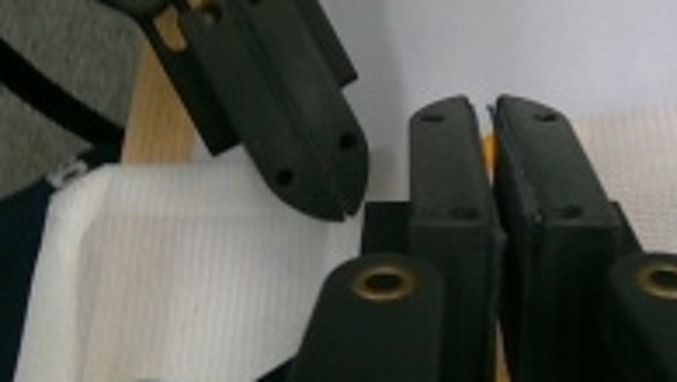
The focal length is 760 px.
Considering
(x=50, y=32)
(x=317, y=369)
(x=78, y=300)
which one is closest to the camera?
(x=317, y=369)

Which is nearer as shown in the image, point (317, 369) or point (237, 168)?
point (317, 369)

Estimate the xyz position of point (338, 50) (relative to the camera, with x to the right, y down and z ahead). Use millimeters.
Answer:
(0, -23, 123)

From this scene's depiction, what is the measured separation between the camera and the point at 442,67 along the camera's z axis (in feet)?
0.493

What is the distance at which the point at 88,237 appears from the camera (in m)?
0.143

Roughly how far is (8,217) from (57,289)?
10.0 centimetres

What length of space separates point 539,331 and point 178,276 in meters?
0.082

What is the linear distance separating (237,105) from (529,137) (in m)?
0.050

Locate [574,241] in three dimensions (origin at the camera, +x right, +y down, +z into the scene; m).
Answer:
(0.022, 0.005, 0.069)

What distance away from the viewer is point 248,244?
14.0 centimetres

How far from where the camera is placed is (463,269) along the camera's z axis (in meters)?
0.070

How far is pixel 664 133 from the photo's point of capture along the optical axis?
0.139m

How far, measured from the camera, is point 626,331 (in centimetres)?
6.0

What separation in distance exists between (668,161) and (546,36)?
35mm

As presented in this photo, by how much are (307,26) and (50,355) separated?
0.072 meters

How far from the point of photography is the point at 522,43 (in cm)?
15.0

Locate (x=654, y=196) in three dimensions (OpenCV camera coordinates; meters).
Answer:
(0.058, 0.001, 0.133)

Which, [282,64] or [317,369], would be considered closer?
[317,369]

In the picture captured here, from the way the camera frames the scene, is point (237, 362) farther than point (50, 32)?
No

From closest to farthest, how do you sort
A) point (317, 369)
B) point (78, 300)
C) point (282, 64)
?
point (317, 369) < point (282, 64) < point (78, 300)

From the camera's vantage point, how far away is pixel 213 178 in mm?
144

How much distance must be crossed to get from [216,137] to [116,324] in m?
0.040

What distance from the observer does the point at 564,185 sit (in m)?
0.074
